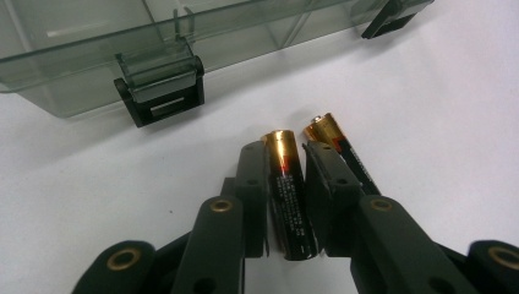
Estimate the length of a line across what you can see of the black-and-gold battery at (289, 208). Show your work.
Actual size ~ 4.4 cm
Endpoints: (275, 131), (300, 260)
Apparent size = sqrt((300 - 275)**2 + (260 - 131)**2) = 131 px
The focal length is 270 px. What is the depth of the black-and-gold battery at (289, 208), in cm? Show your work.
Distance = focal length * actual size / apparent size = 270 * 4.4 / 131 = 9.1 cm
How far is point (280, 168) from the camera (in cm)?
9.3
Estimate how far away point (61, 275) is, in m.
0.087
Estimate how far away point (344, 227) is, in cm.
7.4
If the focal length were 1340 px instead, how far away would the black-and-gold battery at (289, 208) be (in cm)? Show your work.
Distance = focal length * actual size / apparent size = 1340 * 4.4 / 131 = 45.0 cm
